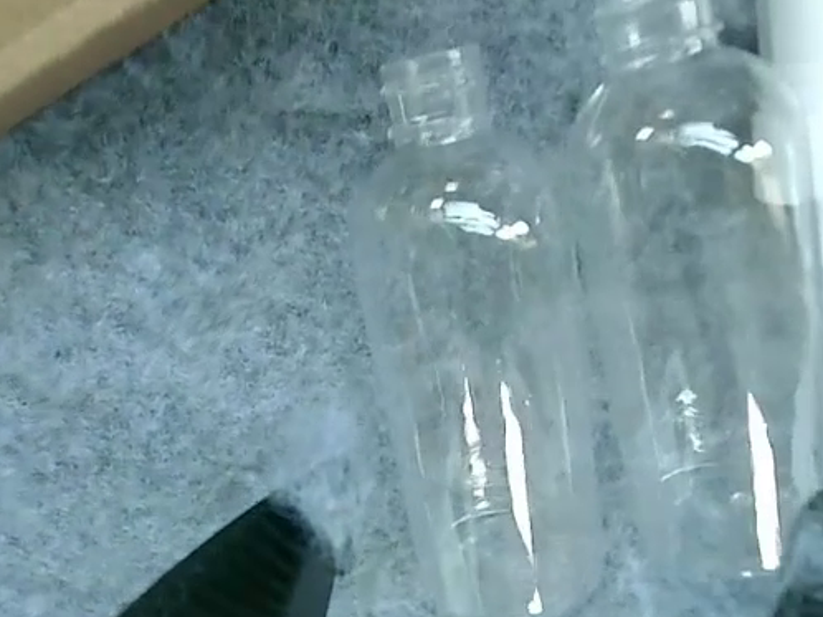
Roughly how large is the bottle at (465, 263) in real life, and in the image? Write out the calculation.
True size ≈ 14.4 cm
Opposite edges: (422, 57), (539, 616)
Size in the image = √((539 - 422)² + (616 - 57)²) = 571 px
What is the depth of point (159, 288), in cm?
17.4
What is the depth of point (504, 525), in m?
0.19
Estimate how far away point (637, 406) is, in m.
0.18
